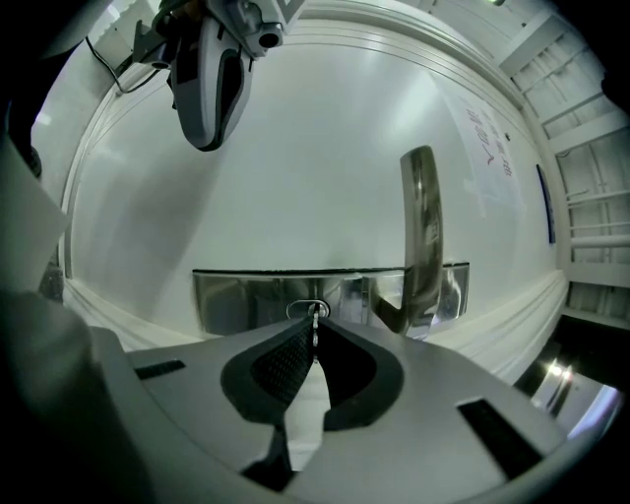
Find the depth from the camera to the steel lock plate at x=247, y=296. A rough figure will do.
14cm or so.

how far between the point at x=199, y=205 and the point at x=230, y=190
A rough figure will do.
I'd say 5cm.

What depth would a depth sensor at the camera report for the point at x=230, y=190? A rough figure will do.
It's 15cm away.

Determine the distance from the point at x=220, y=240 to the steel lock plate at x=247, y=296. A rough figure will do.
About 7cm apart.

